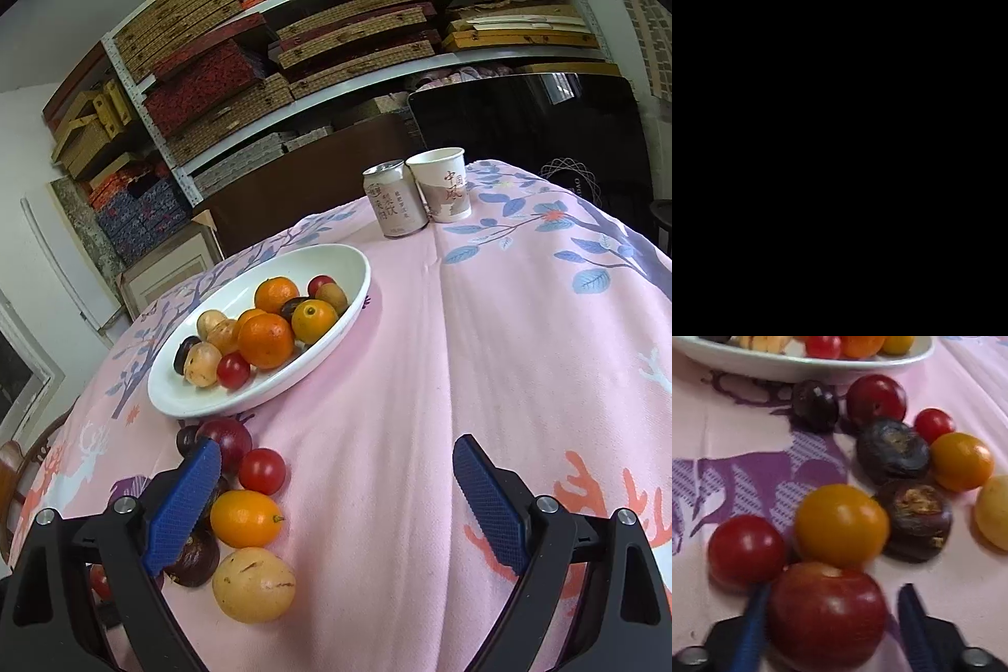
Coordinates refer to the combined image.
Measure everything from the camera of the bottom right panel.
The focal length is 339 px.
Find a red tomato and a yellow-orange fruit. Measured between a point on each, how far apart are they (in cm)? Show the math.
Red tomato: pixel (746, 550), depth ~ 11.7 cm
Yellow-orange fruit: pixel (841, 526), depth ~ 12.3 cm
Gap in the image plane ~ 3.5 cm
Depth gap = 12.3 - 11.7 = 0.6 cm
Total distance = sqrt(gap in the image plane**2 + depth gap**2) = sqrt(3.5**2 + 0.6**2) = 3.6 cm
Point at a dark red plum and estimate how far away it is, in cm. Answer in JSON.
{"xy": [828, 615], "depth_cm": 9.5}
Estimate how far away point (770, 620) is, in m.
0.104
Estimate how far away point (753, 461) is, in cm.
17.8
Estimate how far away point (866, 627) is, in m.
0.098
